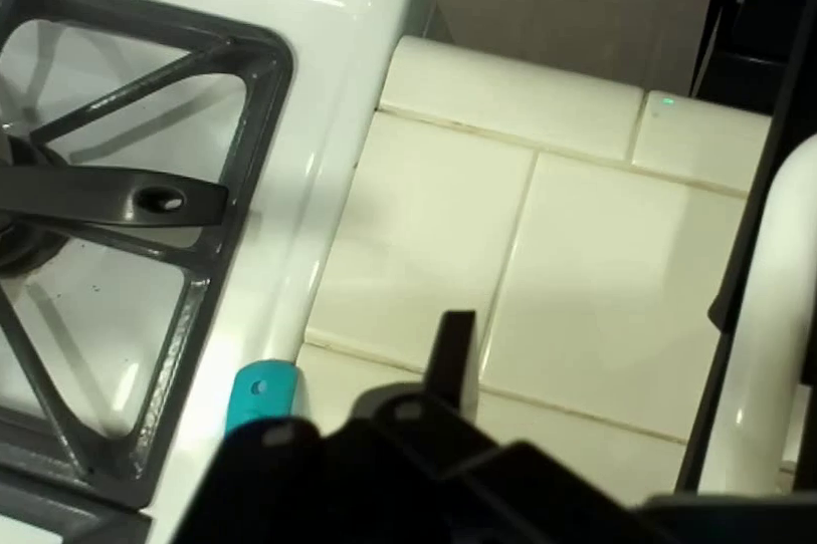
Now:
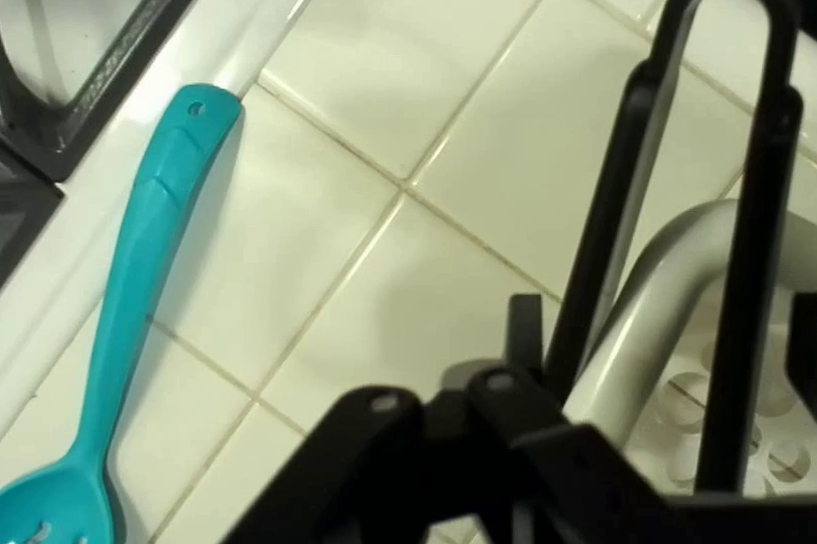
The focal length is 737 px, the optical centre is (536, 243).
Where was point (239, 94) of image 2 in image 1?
[291, 359]
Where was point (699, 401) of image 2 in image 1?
out of view
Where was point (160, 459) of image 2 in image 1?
out of view
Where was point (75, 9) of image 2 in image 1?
[110, 340]
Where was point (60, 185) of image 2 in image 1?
[145, 510]
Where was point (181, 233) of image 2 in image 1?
hidden
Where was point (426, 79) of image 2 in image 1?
[457, 281]
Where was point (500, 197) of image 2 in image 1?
[564, 360]
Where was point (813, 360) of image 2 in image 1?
on the gripper
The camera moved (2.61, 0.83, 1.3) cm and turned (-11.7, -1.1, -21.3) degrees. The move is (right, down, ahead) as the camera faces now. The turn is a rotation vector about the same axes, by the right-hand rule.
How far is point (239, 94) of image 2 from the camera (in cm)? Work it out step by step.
Same point in image 1: (291, 359)
Lens distortion: small
Corrected for the turn = (291, 359) rotated by (11.7, 1.1, 21.3) degrees = (308, 117)
Shift in x = 308 - 239 = 69 px
Pixels from centre = 308 - 536 = -228 px
Depth = (focal length * move right - pixels from centre * move ahead) / shift = (737 * 2.61 - (-228) * 1.3) / 69 = (1923.57 - (-296.4)) / 69 = 2219.97 / 69 = 32.2 cm
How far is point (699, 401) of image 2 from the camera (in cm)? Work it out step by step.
Same point in image 1: out of view, so can't triangulate
Estimated depth: about 30.3 cm
